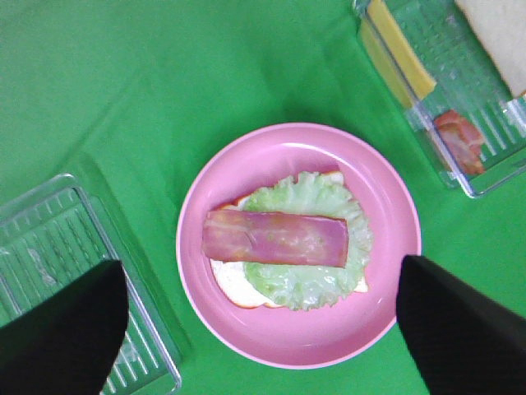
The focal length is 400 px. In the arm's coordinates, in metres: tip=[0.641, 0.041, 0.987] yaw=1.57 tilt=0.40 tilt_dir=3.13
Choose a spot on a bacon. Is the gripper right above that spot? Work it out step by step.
Bacon: pixel (275, 239)
Going straight down, the gripper lands at: (253, 227)
Offset right in the image ≈ 0.019 m
Offset up in the image ≈ -0.009 m
Image right, in the arm's axes = (cos(yaw), sin(yaw)) = (cos(1.57), sin(1.57)) = (0.001, 1.000)
Image up, in the arm's axes = (-sin(yaw), cos(yaw)) = (-1.000, 0.001)
Move = offset right * image right + offset up * image up = 0.019 * (0.001, 1.000) + (-0.009) * (-1.000, 0.001) = (0.009, 0.019) m
New position = tip + move = (0.641, 0.041) + (0.009, 0.019) = (0.650, 0.060) m
Length of the move = sqrt(0.009^2 + 0.019^2) = 0.021 m
Lined up (within 0.02 m)? 0.021 >= 0.02, so no
